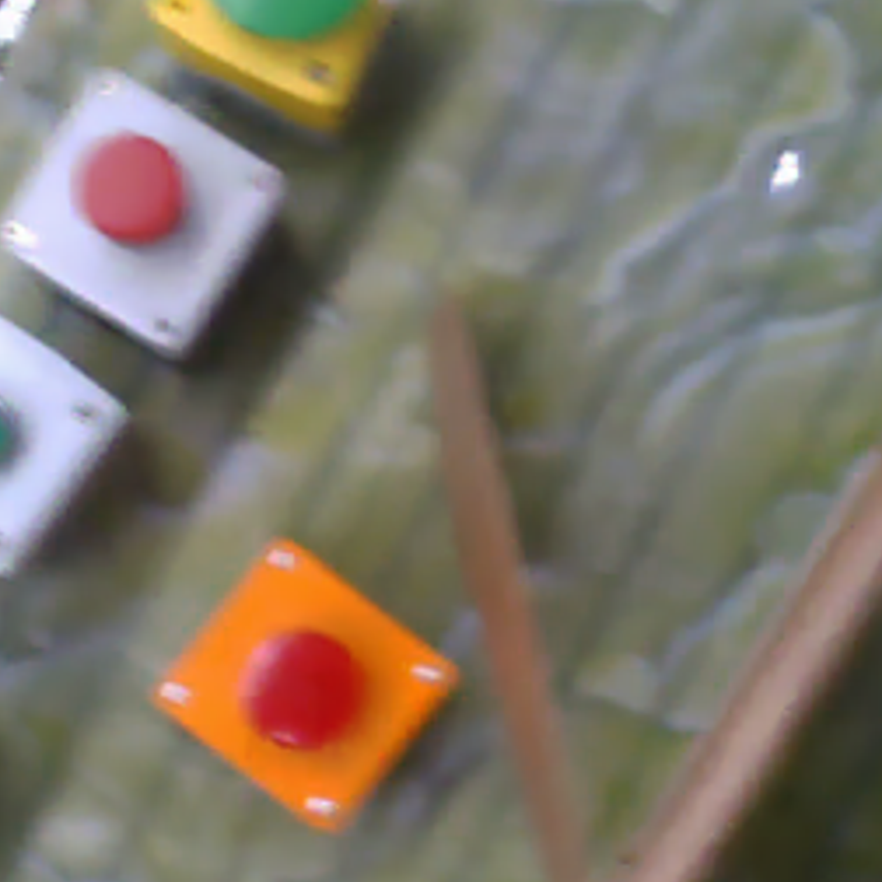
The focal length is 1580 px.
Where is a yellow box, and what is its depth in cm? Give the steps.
Location: (302, 78)
Edges: (164, 47), (371, 54)
Size in pixels = √((371 − 164)² + (54 − 47)²) = 207 px
Physical size ≈ 7.4 cm
Distance = focal length × physical size / size in pixels = 1580 × 7.4 / 207 = 56.5 cm
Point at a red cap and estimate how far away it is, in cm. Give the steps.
Location: (131, 176)
Edges: (131, 134), (131, 243)
Size in pixels = 243 − 134 = 109 px
Physical size ≈ 3.4 cm
Distance = focal length × physical size / size in pixels = 1580 × 3.4 / 109 = 49.3 cm
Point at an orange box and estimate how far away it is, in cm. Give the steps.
Location: (253, 684)
Edges: (215, 616), (397, 758)
Size in pixels = √((397 − 215)² + (758 − 616)²) = 231 px
Physical size ≈ 7.9 cm
Distance = focal length × physical size / size in pixels = 1580 × 7.9 / 231 = 54.0 cm
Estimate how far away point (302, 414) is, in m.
0.602
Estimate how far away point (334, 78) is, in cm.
53.8
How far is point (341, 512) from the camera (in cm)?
60.2
